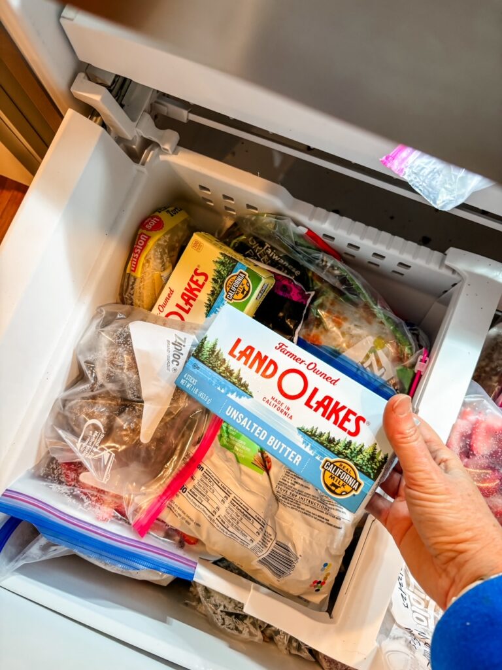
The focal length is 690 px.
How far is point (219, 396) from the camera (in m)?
0.562
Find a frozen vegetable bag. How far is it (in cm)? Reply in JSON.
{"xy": [333, 301], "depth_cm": 65.9}
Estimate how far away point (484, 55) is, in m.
0.426
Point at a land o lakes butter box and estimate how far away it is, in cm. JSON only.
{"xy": [295, 405], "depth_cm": 55.5}
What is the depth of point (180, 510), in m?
0.601
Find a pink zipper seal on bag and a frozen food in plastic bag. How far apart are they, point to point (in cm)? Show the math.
Pink zipper seal on bag: at (178, 479), depth ≈ 60.1 cm
Frozen food in plastic bag: at (127, 407), depth ≈ 61.9 cm
Difference across the image ≈ 7.6 cm
Depth difference = 61.9 - 60.1 = 1.8 cm
Total distance = √(difference across the image² + depth difference²) = √(7.6² + 1.8²) = 7.8 cm
